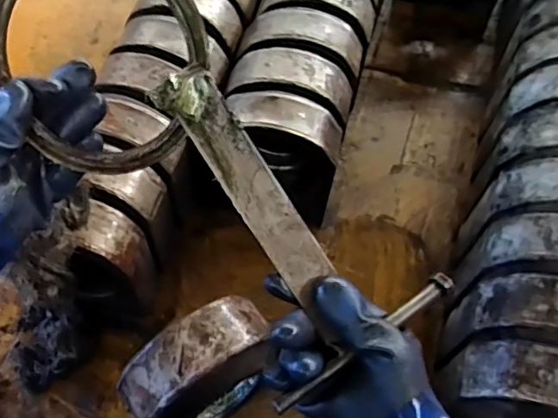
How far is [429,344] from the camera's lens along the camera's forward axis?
3.132 feet

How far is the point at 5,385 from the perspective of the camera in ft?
2.680

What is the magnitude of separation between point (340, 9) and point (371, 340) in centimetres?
82.9

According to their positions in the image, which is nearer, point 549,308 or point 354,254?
point 549,308

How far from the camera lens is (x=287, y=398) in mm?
352

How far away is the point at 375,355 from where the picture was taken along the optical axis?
0.346 metres

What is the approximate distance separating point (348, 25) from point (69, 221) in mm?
640

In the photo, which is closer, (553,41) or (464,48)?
(553,41)

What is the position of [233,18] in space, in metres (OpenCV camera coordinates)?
(-0.096, -0.350, 1.057)

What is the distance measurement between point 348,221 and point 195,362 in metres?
0.526

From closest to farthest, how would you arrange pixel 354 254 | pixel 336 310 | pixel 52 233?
1. pixel 336 310
2. pixel 52 233
3. pixel 354 254

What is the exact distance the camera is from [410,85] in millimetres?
1298

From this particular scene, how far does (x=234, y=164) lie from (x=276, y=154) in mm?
643

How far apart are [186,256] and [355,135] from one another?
46.8 cm

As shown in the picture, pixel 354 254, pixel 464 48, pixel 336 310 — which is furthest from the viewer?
pixel 464 48

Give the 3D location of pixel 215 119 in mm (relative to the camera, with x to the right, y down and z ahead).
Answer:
(-48, -60, 380)

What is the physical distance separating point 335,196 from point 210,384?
573 mm

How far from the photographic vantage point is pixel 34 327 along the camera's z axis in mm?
885

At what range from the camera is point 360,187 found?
1122 millimetres

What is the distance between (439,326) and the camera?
0.943 m

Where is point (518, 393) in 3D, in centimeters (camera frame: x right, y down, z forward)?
(28.6, 22.9, 65.6)

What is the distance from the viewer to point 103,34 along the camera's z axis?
133.6cm
